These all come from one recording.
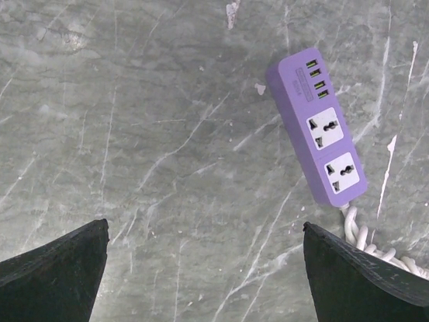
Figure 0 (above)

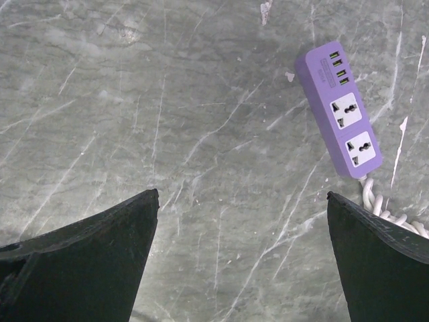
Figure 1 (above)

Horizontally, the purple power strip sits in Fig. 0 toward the right.
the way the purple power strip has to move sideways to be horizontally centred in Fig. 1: left.
